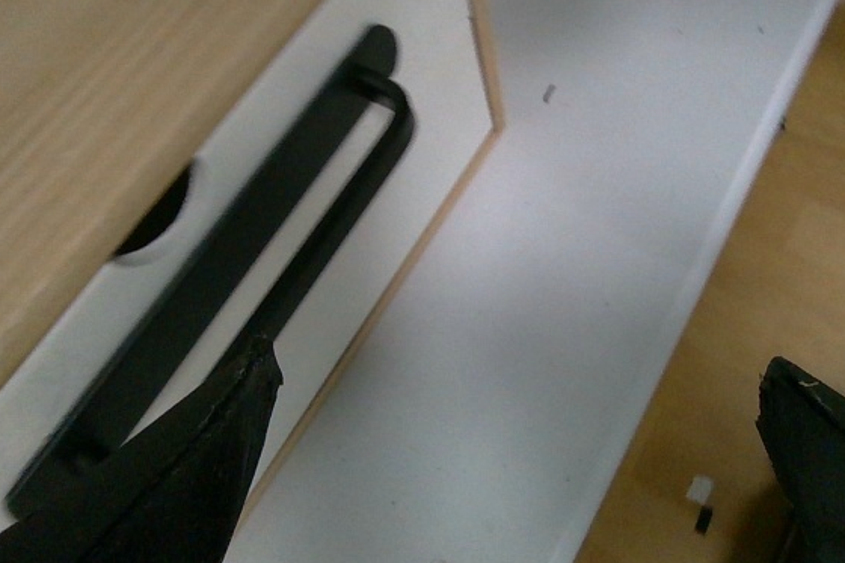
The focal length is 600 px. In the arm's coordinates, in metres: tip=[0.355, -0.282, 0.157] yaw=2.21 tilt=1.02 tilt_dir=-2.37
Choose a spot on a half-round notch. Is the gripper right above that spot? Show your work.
Half-round notch: at (160, 218)
Going straight down, the gripper lands at: (558, 479)
Error right in the picture: about -0.114 m
Error up in the picture: about 0.060 m
Picture right, in the arm's axes = (cos(yaw), sin(yaw)) = (cos(2.21), sin(2.21)) = (-0.597, 0.803)
Picture up, in the arm's axes = (-sin(yaw), cos(yaw)) = (-0.803, -0.597)
Move = error right * picture right + error up * picture up = -0.114 * (-0.597, 0.803) + 0.060 * (-0.803, -0.597) = (0.020, -0.127) m
New position = tip + move = (0.355, -0.282) + (0.020, -0.127) = (0.375, -0.409) m
Length of the move = sqrt(0.020^2 + (-0.127)^2) = 0.129 m
Lined up (within 0.02 m)? 0.129 >= 0.02, so no
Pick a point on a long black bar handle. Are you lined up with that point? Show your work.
Long black bar handle: at (322, 234)
Going straight down, the gripper lands at: (558, 479)
Error right in the picture: about -0.073 m
Error up in the picture: about 0.067 m
Picture right, in the arm's axes = (cos(yaw), sin(yaw)) = (cos(2.21), sin(2.21)) = (-0.597, 0.803)
Picture up, in the arm's axes = (-sin(yaw), cos(yaw)) = (-0.803, -0.597)
Move = error right * picture right + error up * picture up = -0.073 * (-0.597, 0.803) + 0.067 * (-0.803, -0.597) = (-0.010, -0.099) m
New position = tip + move = (0.355, -0.282) + (-0.010, -0.099) = (0.345, -0.381) m
Length of the move = sqrt((-0.010)^2 + (-0.099)^2) = 0.100 m
Lined up (within 0.02 m)? 0.100 >= 0.02, so no
